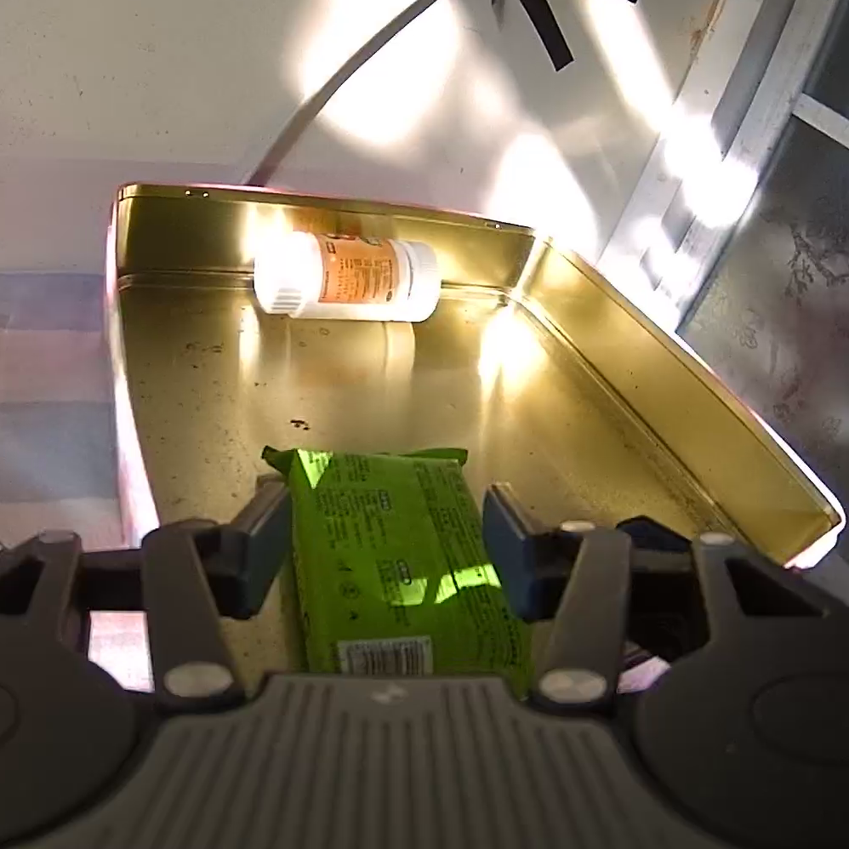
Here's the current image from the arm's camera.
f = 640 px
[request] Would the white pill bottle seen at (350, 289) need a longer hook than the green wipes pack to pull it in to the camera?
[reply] yes
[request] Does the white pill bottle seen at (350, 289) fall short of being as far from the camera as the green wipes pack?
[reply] no
